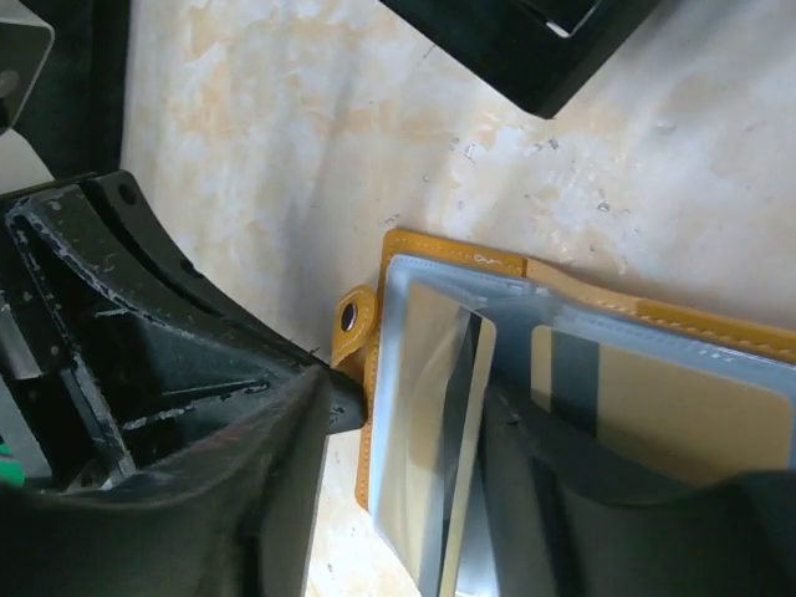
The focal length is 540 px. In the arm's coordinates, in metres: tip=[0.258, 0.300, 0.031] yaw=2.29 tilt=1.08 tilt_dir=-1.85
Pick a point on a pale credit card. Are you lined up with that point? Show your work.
Pale credit card: pixel (458, 411)
Where the gripper would land if it went straight down: (423, 373)
Offset right in the picture: about 0.017 m
Offset up in the picture: about -0.007 m
Picture right, in the arm's axes = (cos(yaw), sin(yaw)) = (cos(2.29), sin(2.29)) = (-0.659, 0.752)
Picture up, in the arm's axes = (-sin(yaw), cos(yaw)) = (-0.752, -0.659)
Move = offset right * picture right + offset up * picture up = 0.017 * (-0.659, 0.752) + (-0.007) * (-0.752, -0.659) = (-0.006, 0.017) m
Target = tip + move = (0.258, 0.300) + (-0.006, 0.017) = (0.252, 0.317) m
Length of the move = sqrt((-0.006)^2 + 0.017^2) = 0.018 m
Lined up (within 0.02 m)? 0.018 < 0.02, so yes
